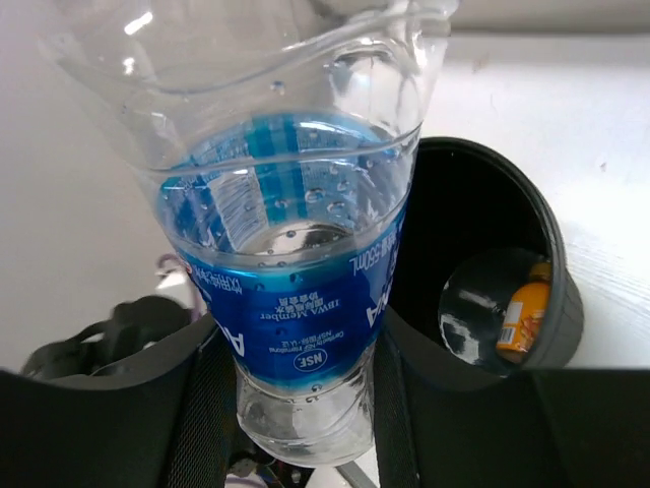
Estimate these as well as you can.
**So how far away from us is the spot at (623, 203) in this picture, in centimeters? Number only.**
46.5

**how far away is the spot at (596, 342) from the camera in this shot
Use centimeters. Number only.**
44.8

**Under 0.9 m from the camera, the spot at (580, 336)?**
Yep.

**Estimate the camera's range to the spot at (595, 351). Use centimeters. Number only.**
44.7

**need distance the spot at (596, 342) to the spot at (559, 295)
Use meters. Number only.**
0.264

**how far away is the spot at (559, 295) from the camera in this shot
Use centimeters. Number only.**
25.2

